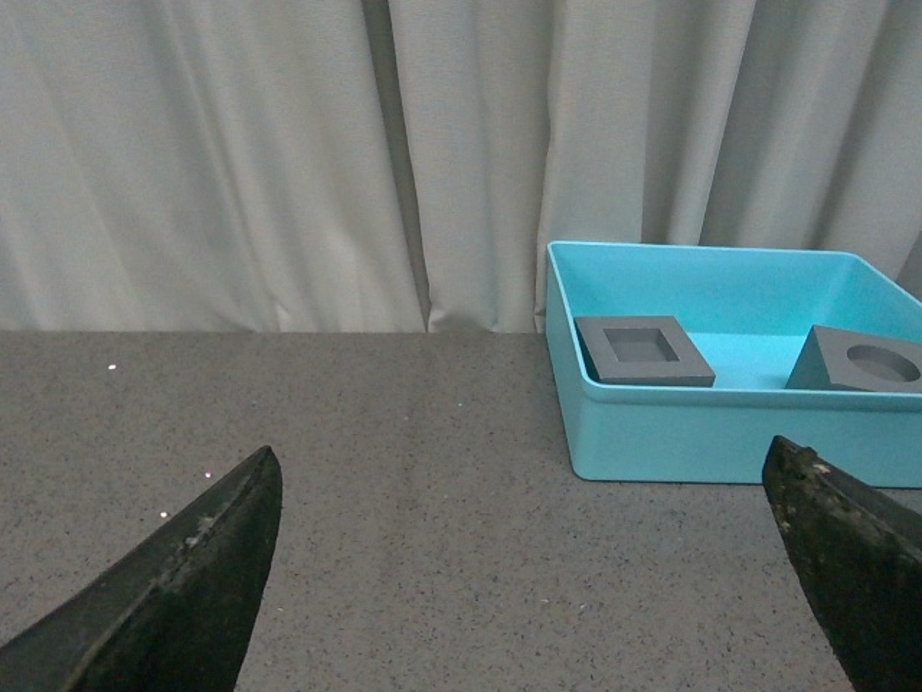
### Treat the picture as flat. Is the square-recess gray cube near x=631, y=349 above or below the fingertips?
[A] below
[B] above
[B] above

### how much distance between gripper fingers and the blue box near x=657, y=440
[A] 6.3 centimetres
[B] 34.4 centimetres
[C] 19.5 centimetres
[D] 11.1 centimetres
[B] 34.4 centimetres

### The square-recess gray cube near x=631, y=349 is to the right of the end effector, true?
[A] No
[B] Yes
[B] Yes

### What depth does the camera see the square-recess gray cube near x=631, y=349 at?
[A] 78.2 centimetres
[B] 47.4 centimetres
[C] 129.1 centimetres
[B] 47.4 centimetres

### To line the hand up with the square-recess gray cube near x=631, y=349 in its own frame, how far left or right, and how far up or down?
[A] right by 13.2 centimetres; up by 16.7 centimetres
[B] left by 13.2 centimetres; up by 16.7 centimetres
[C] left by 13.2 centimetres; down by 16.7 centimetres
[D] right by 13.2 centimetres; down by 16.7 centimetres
[D] right by 13.2 centimetres; down by 16.7 centimetres

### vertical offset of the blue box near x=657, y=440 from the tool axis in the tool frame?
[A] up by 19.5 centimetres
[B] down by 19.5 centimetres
[B] down by 19.5 centimetres

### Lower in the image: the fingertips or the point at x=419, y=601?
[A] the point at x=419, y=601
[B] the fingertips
[A] the point at x=419, y=601

